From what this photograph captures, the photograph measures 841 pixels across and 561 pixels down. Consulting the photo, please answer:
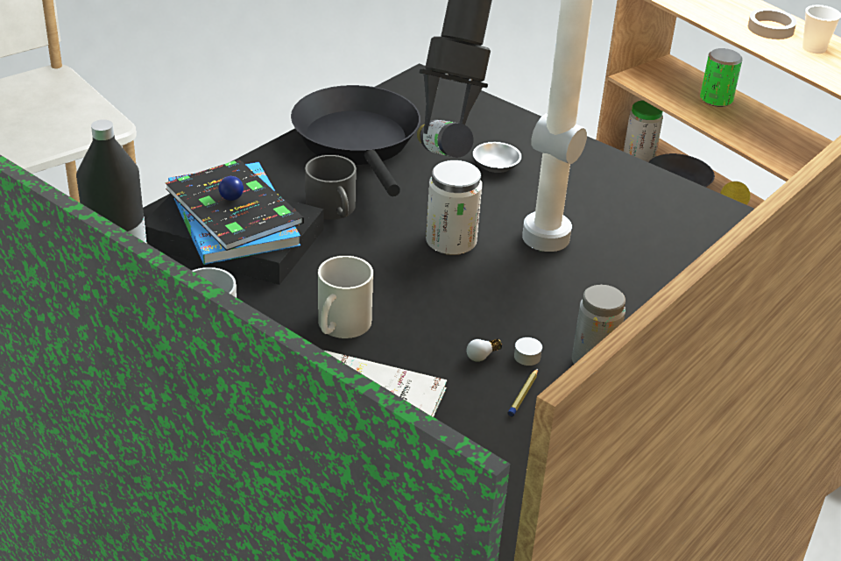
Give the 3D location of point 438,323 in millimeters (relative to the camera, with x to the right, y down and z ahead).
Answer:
(28, 65, 1942)

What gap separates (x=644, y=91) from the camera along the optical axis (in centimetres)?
284.3

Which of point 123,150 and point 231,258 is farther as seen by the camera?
point 231,258

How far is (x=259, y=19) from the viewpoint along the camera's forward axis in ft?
14.92

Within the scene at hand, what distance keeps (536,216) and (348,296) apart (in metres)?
0.40

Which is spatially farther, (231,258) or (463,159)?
(463,159)

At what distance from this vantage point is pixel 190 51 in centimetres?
433.1

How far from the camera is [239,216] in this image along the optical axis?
6.603ft

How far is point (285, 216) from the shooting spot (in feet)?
6.62

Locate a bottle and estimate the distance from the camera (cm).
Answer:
(446,138), 164.5 cm

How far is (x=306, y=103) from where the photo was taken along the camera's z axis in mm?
2388

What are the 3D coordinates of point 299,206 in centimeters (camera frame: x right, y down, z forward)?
(-20.1, -12.3, 210.0)

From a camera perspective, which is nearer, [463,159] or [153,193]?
[463,159]

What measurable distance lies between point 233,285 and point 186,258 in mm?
202

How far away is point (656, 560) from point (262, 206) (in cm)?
83.8

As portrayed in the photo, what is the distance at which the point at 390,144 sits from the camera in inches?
92.38

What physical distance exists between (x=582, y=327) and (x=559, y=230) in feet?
1.02

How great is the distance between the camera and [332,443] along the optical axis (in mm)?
1249
